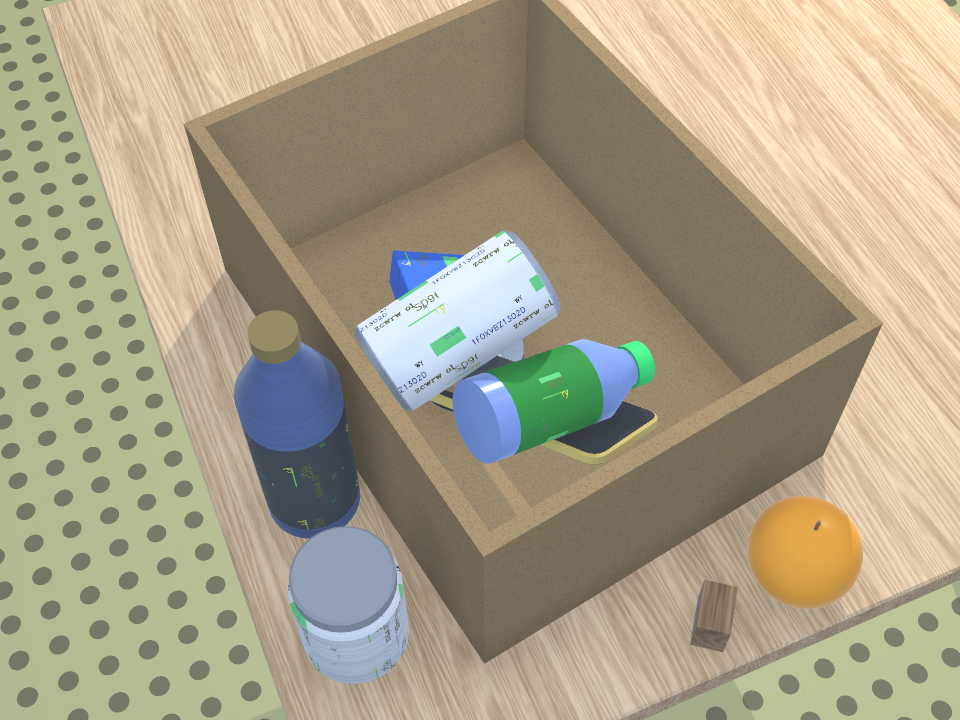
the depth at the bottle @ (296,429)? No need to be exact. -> Around 0.77 m
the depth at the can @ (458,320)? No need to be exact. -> Around 0.78 m
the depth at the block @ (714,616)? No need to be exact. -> Around 0.83 m
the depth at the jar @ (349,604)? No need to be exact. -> Around 0.76 m
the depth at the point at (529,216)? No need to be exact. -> Around 1.06 m
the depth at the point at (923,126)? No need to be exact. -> Around 1.12 m
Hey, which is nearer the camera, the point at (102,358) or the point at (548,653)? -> The point at (548,653)
